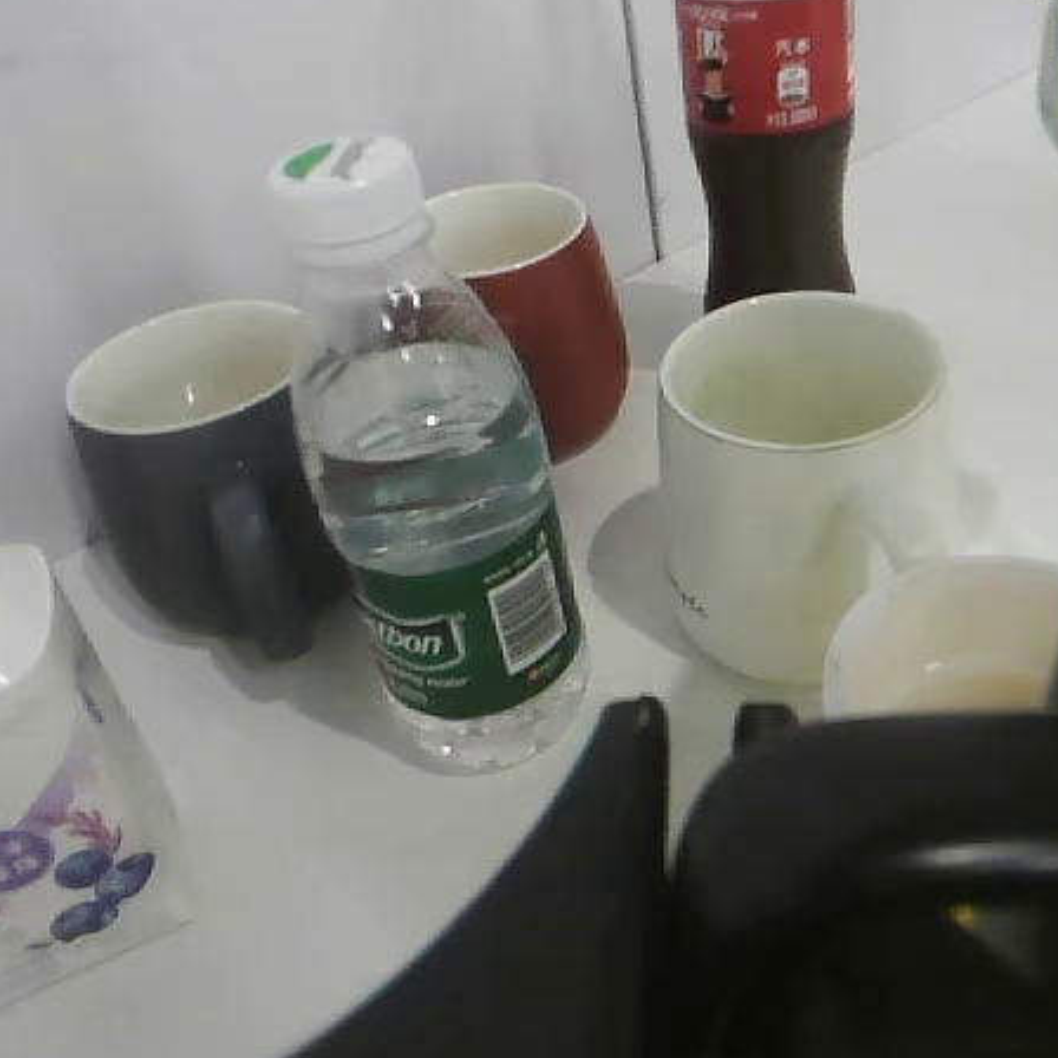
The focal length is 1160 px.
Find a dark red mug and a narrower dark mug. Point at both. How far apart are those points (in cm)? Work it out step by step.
Dark red mug: pixel (534, 303), depth: about 40.7 cm
Narrower dark mug: pixel (187, 454), depth: about 33.5 cm
Offset in the image plane: about 10.6 cm
Depth offset = 40.7 - 33.5 = 7.2 cm
Straight-line distance = sqrt(offset in the image plane^2 + depth offset^2) = sqrt(10.6^2 + 7.2^2) = 12.8 cm
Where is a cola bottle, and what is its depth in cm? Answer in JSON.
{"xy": [766, 114], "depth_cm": 39.4}
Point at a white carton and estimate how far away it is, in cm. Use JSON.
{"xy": [10, 775], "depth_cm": 25.3}
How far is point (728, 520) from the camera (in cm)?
31.8
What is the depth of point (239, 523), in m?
0.33
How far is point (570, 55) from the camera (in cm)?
49.8
